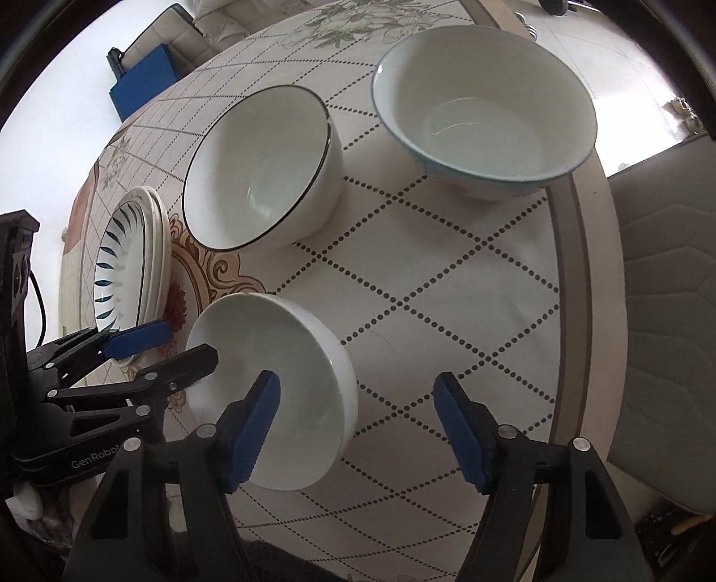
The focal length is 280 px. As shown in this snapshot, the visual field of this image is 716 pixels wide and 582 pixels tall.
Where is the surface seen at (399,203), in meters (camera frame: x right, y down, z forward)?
(0.027, -0.063, 0.163)

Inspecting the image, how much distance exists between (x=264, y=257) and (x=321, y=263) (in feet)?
0.159

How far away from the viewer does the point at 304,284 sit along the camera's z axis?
0.601ft

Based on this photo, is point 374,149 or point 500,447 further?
point 374,149

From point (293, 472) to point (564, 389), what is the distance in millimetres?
169

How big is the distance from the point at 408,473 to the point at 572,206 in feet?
0.667

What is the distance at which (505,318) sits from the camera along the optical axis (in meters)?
0.141

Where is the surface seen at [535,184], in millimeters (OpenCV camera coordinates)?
(70, -47, 84)

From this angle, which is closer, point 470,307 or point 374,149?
point 470,307

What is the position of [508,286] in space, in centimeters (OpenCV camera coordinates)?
(8.7, -1.0, 14.1)

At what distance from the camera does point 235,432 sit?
72 mm

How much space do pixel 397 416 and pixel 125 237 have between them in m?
0.353

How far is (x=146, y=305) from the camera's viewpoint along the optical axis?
188 mm

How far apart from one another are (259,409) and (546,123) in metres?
0.212

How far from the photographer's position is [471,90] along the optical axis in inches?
5.41

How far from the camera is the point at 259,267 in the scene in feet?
0.645

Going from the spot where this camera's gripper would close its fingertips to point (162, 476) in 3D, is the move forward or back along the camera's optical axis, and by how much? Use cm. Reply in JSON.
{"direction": "back", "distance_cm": 7.4}

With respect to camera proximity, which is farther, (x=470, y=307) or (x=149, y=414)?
(x=470, y=307)

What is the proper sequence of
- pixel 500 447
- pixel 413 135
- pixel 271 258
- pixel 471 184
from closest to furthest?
pixel 500 447
pixel 471 184
pixel 413 135
pixel 271 258

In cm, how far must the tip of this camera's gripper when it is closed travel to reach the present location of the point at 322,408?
5.3

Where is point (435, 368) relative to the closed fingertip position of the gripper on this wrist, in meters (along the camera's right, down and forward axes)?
(0.045, 0.001, 0.025)

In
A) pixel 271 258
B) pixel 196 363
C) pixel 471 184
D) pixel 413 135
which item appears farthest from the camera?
pixel 271 258

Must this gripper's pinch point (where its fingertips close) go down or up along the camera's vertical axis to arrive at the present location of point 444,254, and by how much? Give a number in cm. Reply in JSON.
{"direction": "up", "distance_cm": 6.5}

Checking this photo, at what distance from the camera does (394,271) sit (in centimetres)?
16.4

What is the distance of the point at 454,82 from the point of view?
0.436 ft

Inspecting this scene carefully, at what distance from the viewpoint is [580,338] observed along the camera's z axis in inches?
4.87

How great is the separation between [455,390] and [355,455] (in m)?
0.110
